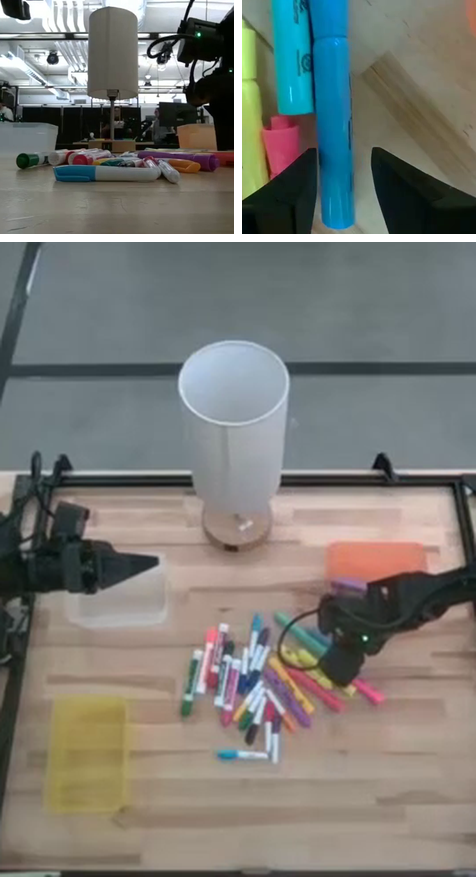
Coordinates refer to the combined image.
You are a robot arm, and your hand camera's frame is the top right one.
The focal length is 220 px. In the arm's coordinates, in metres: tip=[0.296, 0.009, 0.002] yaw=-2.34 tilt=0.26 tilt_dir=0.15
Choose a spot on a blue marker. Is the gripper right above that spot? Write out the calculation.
Blue marker: at (332, 130)
Spot straight below the gripper: (349, 161)
Offset right in the image: about -0.008 m
Offset up in the image: about 0.016 m
Image right, in the arm's axes = (cos(yaw), sin(yaw)) = (cos(-2.34), sin(-2.34)) = (-0.696, -0.718)
Image up, in the arm's axes = (-sin(yaw), cos(yaw)) = (0.718, -0.696)
Move = offset right * image right + offset up * image up = -0.008 * (-0.696, -0.718) + 0.016 * (0.718, -0.696) = (0.017, -0.005) m
Goal = tip + move = (0.296, 0.009) + (0.017, -0.005) = (0.313, 0.004) m
Distance to move = sqrt(0.017^2 + (-0.005)^2) = 0.018 m
Lined up (within 0.02 m)? 0.018 < 0.02, so yes
